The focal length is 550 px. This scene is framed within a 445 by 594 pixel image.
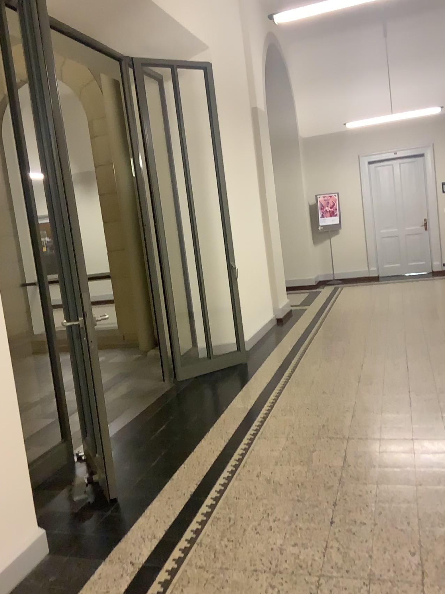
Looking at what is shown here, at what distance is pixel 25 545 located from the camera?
2633 millimetres

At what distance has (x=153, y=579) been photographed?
2.45 m

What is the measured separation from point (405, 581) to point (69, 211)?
2.33 metres

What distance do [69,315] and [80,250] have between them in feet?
1.33

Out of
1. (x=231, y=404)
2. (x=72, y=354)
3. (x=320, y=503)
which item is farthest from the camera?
(x=231, y=404)

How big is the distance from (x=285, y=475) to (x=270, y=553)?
74 centimetres

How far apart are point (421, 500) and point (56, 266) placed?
2.26 meters

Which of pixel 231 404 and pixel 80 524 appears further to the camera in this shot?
pixel 231 404

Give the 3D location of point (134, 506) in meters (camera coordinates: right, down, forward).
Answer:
(-0.48, 1.15, 3.09)

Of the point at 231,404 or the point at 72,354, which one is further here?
the point at 231,404

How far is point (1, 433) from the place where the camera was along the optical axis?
250cm

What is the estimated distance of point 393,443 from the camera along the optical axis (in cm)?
349

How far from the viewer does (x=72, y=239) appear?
118 inches

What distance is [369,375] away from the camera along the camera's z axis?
15.9 ft

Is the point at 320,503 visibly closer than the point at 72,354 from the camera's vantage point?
Yes

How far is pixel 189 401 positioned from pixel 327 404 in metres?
1.16

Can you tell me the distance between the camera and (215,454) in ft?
12.0

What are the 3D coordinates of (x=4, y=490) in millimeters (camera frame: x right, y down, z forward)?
(-982, 869, 2531)

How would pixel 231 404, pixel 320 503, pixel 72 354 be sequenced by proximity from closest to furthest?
pixel 320 503 → pixel 72 354 → pixel 231 404

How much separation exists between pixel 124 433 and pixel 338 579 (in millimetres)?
2051

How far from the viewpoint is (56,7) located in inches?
155

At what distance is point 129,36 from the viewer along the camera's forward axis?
4652mm

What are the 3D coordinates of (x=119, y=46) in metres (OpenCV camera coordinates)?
(-0.89, -2.14, 4.68)
